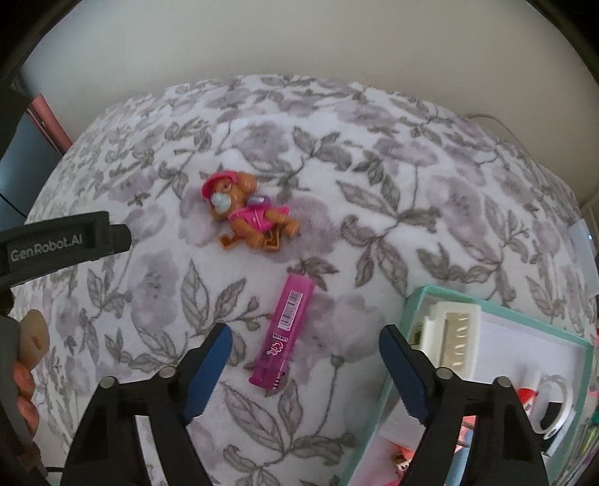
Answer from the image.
Say whether the pink outfit at (249, 217) sits closer to the lens than the teal-rimmed box at (416, 299) does. Return a boolean.
Answer:
False
The pink outfit at (249, 217) to the pink lighter at (283, 331), how far, in meters?
Answer:
The segment joining the pink outfit at (249, 217) and the pink lighter at (283, 331) has a length of 0.083 metres.
I'd like to know the distance between the floral blanket at (374, 180) and the teal-rimmed box at (416, 299). Give it in meters.
Answer:
From the floral blanket at (374, 180) to the teal-rimmed box at (416, 299) it is 0.118 metres.
Quick one: the floral blanket at (374, 180) or the surface at (310, 348), which is farther out from the camera?
Answer:
Between the surface at (310, 348) and the floral blanket at (374, 180), the more distant from the lens is the floral blanket at (374, 180).
Please compute the straight-line distance between the surface at (367, 335) and the surface at (313, 315). Give it in meters.
Answer:
The surface at (367, 335) and the surface at (313, 315) sit about 0.040 metres from each other.
Distance of the pink lighter at (283, 331) from camera < 0.2 metres? Return a boolean.
Answer:
True
Could you estimate how far the surface at (367, 335) is from the camera, in meters?
Answer:
The depth at the surface at (367, 335) is 0.148 metres.
